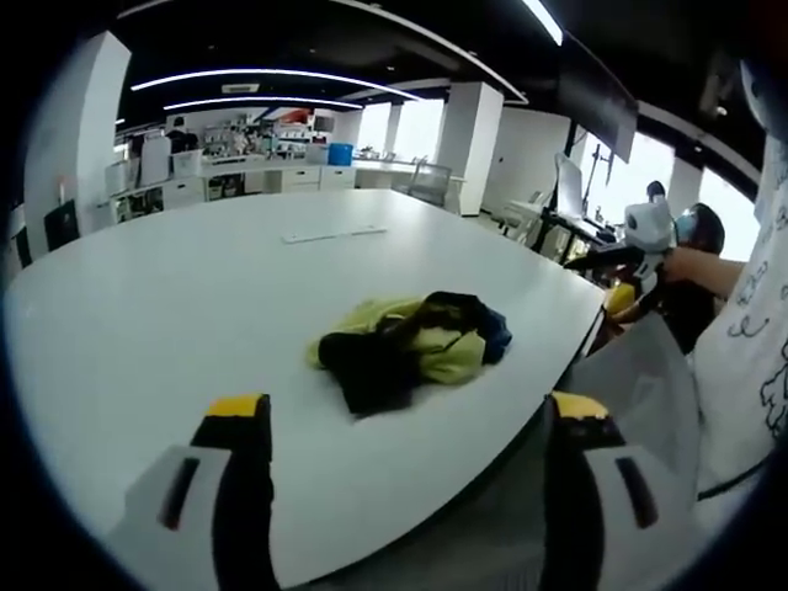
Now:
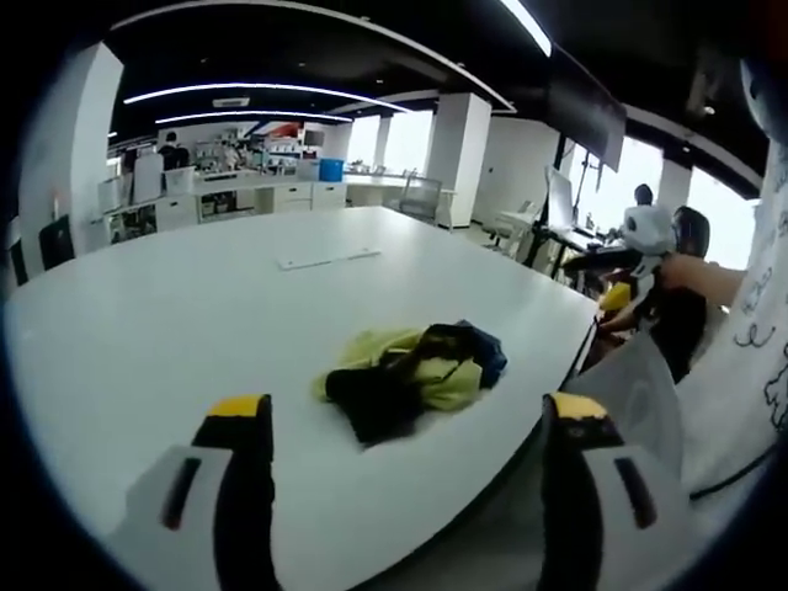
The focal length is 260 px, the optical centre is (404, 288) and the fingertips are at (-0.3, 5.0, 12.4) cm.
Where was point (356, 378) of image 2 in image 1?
[351, 344]
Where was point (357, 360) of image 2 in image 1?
[354, 325]
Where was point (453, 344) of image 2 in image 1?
[457, 315]
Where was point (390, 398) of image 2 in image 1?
[387, 368]
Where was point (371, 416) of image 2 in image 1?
[365, 386]
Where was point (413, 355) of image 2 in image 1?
[411, 321]
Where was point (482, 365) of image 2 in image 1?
[485, 338]
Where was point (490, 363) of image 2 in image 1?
[494, 338]
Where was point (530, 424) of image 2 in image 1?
[532, 408]
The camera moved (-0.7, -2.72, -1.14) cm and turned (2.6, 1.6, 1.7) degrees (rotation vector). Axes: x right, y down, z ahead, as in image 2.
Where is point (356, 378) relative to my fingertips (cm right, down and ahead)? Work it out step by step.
In image 1: (351, 344)
Lens distortion: too large to triangulate
Estimated depth ~ 27.1 cm
Right of the camera ~ -5.3 cm
Down from the camera ~ 9.9 cm
Offset = (right, down, depth) - fingertips = (-5.3, 9.9, 27.1) - (-0.3, 5.0, 12.4) = (-5.0, 4.9, 14.7) cm
Between the fingers? no
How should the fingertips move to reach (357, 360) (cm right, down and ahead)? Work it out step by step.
In image 1: (354, 325)
Lens distortion: too large to triangulate
Estimated depth ~ 32.6 cm
Right of the camera ~ -6.1 cm
Down from the camera ~ 9.3 cm
Offset = (right, down, depth) - fingertips = (-6.1, 9.3, 32.6) - (-0.3, 5.0, 12.4) = (-5.8, 4.3, 20.2) cm
Between the fingers? no
